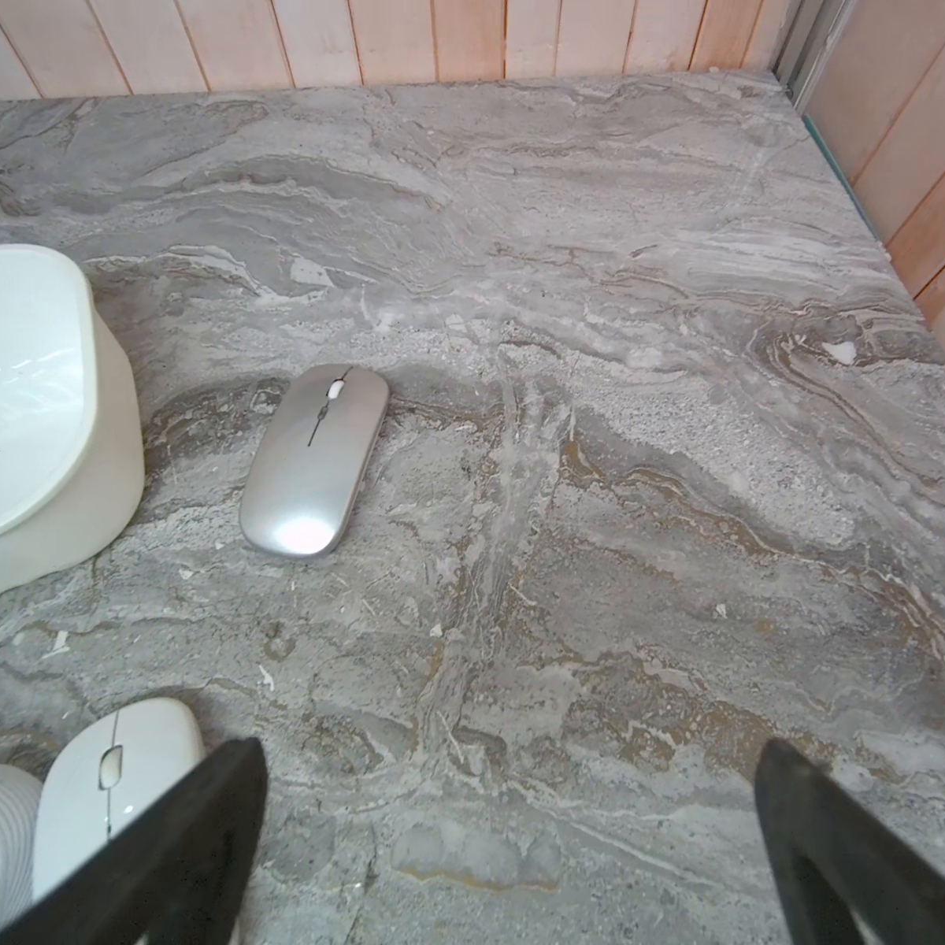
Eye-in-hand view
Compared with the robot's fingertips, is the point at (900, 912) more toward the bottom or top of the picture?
bottom
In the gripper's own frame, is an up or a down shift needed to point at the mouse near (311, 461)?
down
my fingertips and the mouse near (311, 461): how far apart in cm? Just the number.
21.6
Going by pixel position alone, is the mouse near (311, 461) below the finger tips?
no
